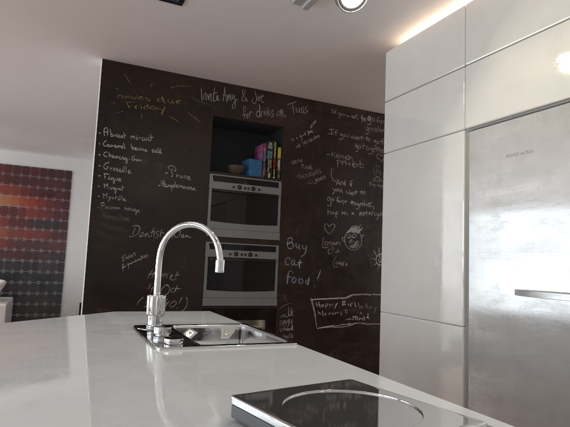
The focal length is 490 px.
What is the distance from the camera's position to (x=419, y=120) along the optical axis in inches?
103

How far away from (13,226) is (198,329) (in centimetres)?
572

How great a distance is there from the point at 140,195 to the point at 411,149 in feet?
6.11

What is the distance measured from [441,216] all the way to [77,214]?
5.84 meters

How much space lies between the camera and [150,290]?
341 centimetres

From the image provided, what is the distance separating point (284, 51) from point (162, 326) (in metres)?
2.10

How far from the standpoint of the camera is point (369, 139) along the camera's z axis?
168 inches

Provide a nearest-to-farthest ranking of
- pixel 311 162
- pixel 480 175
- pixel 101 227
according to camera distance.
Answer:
pixel 480 175 < pixel 101 227 < pixel 311 162

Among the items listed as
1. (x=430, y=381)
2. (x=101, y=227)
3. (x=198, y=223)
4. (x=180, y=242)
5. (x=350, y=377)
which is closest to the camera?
(x=350, y=377)

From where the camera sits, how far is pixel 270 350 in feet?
4.84

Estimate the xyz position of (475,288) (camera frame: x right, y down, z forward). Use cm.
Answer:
(85, 34, 220)

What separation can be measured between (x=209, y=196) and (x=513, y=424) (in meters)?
2.41

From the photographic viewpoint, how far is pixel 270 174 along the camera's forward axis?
3879 millimetres

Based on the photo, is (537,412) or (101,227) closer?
(537,412)

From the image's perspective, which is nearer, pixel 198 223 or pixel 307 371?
pixel 307 371

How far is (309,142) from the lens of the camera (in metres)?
4.02

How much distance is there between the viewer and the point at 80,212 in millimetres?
6965

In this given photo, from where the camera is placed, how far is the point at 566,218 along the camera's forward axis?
6.01 ft

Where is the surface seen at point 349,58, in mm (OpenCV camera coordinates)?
(423, -1011, 3219)

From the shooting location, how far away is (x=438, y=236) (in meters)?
2.42

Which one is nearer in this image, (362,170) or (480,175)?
(480,175)

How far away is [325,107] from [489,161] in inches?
83.1

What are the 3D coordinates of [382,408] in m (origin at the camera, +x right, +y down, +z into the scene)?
(0.15, 0.31, 0.78)
